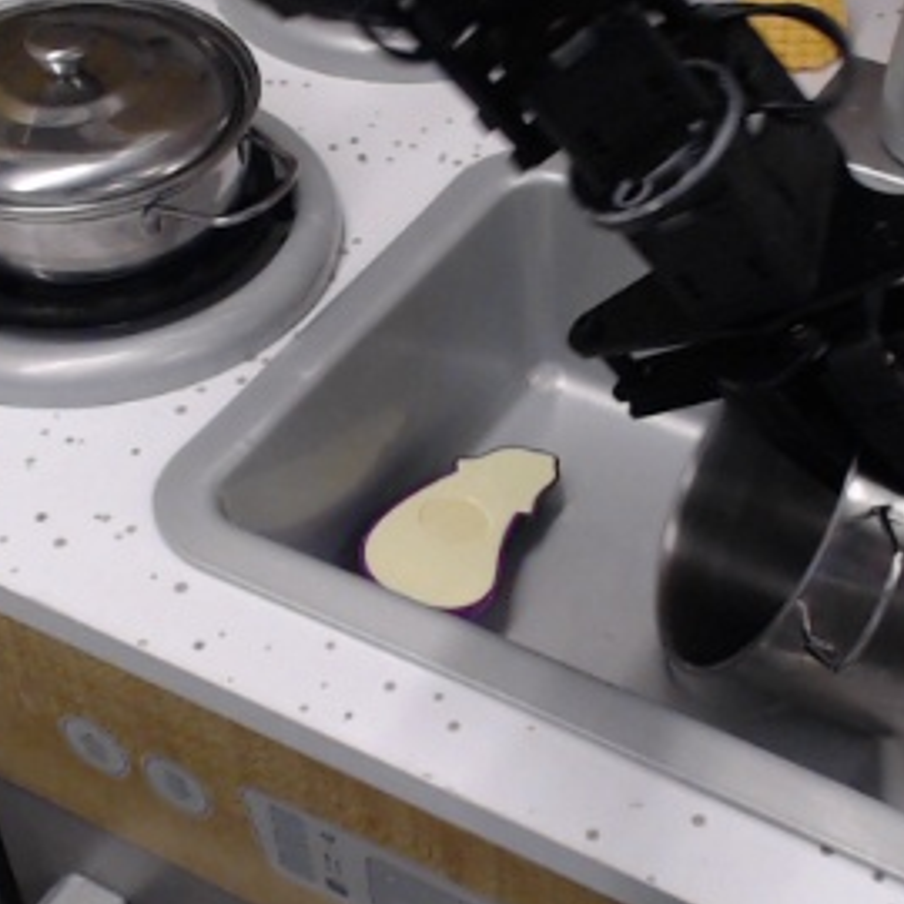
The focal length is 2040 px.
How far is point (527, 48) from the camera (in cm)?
37.6
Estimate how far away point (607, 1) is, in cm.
37.1
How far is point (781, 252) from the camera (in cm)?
41.1
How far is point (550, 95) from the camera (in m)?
0.376
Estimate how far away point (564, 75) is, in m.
0.374
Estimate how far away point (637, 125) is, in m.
0.386
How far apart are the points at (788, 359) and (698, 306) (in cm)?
3.0
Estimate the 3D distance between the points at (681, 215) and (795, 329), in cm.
5.1
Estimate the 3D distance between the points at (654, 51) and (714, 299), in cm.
6.2
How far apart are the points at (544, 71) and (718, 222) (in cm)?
5.0
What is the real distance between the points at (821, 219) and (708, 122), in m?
0.049
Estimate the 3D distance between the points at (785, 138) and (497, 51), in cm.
7.1
